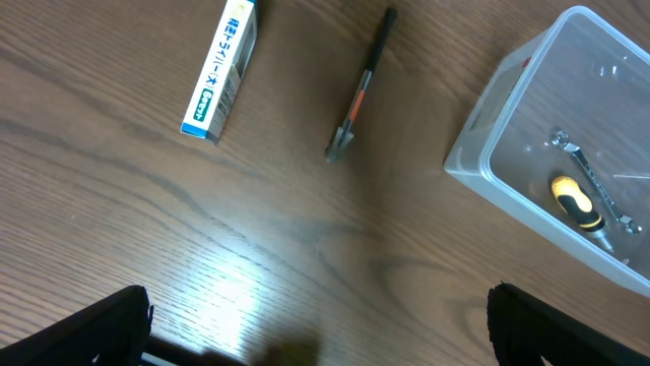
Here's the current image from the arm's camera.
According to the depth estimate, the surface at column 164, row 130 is 13.4 inches from the camera.
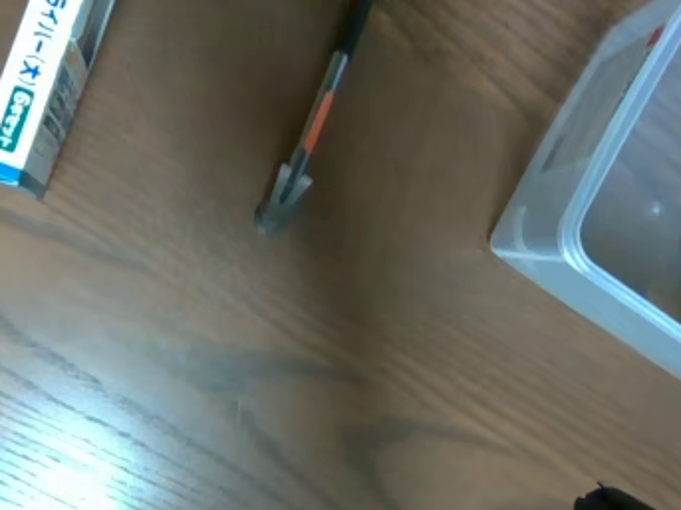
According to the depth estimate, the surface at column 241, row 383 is 14.0 inches from the camera.
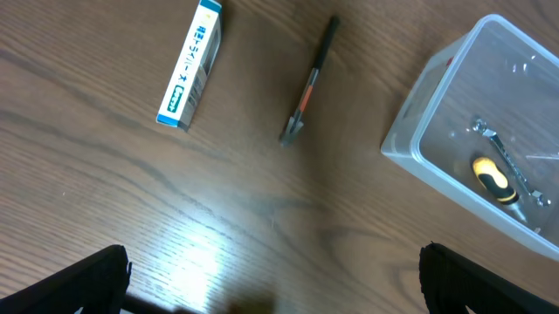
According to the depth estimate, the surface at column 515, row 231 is 13.8 inches from the camera.
